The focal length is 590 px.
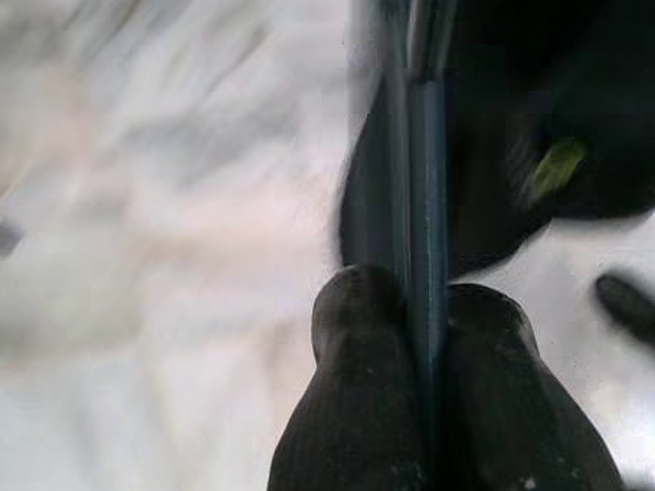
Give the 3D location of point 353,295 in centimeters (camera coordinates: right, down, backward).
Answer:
(0.4, 0.7, -8.3)

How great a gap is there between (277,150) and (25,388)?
484mm

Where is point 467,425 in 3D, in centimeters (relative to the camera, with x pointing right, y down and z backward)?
(1.5, 1.9, -6.1)

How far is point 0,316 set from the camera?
859 mm

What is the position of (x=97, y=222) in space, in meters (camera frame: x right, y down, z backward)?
(-0.336, -0.032, -0.883)

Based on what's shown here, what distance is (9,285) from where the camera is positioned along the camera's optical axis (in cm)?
87.1

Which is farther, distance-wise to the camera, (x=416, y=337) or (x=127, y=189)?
(x=127, y=189)

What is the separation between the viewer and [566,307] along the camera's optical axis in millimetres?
755

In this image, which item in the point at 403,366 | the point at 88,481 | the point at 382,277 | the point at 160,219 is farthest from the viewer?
the point at 160,219

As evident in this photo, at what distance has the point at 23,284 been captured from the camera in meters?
0.869

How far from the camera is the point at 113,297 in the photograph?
844 millimetres

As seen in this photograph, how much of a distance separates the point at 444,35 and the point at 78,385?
2.779 feet

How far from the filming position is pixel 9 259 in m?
0.883

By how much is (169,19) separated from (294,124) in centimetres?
29.4

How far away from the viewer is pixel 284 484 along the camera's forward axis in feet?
0.190

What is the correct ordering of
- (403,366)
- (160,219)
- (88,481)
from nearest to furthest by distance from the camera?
(403,366), (88,481), (160,219)

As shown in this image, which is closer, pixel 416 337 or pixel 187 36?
pixel 416 337

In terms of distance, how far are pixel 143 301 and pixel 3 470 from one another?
11.17 inches

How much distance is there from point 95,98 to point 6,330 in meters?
0.376

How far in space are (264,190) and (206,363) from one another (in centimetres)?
26.0

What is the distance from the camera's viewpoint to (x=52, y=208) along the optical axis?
90.0cm

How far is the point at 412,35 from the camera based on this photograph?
2.91 inches
